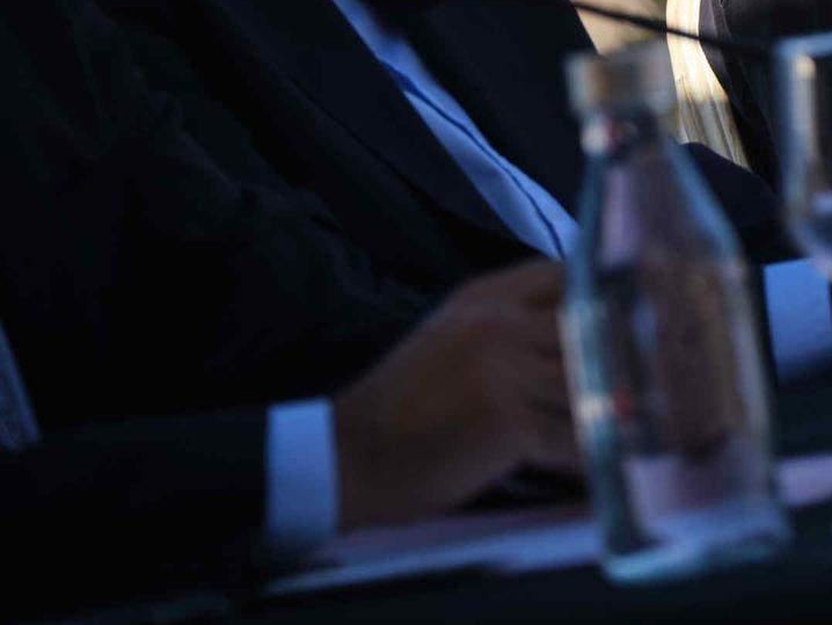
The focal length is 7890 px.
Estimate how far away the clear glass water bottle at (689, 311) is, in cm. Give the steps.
Edge pixels: (621, 50), (696, 573)
Real size ≈ 22.5 cm
Size in pixels = √((696 − 621)² + (573 − 50)²) = 528 px
Depth = focal length × real size ÷ size in pixels = 7890 × 22.5 ÷ 528 = 336.2 cm
